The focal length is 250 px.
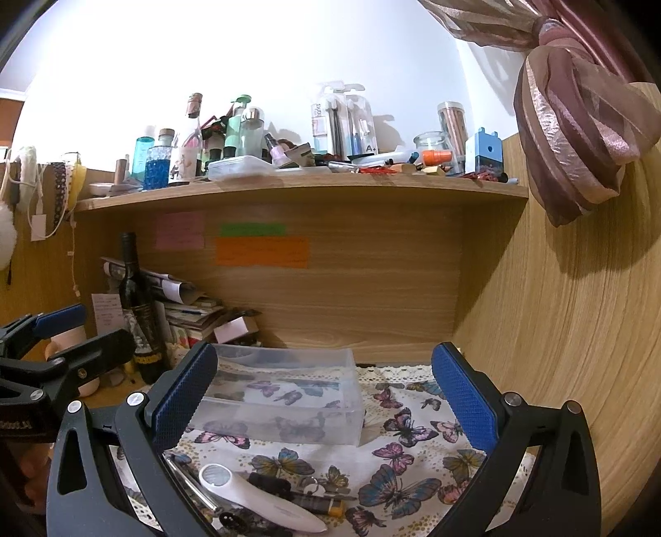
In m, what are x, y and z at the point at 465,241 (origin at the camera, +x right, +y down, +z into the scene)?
(0.285, -0.066, 0.456)

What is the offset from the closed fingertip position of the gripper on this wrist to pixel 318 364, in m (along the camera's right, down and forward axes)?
(-0.011, 0.127, 0.319)

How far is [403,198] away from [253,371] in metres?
0.405

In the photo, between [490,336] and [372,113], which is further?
[372,113]

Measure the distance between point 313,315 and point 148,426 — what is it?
1.580ft

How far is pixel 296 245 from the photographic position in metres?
0.507

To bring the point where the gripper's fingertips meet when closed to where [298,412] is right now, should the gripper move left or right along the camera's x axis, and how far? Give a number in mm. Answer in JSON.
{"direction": "left", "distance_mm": 32}

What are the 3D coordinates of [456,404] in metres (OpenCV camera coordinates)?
(0.052, 0.051, 0.081)

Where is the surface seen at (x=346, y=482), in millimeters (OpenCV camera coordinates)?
(27, 248, 230)

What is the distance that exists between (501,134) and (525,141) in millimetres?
294

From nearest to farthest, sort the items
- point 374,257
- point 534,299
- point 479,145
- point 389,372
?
point 534,299
point 479,145
point 389,372
point 374,257

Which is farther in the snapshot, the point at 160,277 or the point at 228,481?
the point at 160,277

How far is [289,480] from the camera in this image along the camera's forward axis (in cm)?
23.1

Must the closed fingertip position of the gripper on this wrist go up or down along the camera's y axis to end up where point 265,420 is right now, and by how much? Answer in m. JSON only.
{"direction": "down", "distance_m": 0.151}

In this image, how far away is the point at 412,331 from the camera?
0.520m

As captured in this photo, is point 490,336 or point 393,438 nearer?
point 393,438

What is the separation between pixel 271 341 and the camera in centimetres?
55.2

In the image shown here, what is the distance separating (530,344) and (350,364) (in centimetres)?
27.3

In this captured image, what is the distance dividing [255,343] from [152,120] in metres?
0.653

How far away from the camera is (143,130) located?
369mm

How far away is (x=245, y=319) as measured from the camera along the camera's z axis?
0.485m

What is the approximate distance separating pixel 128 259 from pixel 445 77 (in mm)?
767

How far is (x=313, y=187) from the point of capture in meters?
0.279

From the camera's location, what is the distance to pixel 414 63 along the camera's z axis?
1.362ft

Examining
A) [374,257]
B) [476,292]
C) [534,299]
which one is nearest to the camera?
[534,299]

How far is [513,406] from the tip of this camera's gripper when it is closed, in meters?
0.094

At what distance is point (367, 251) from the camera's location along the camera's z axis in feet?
1.630
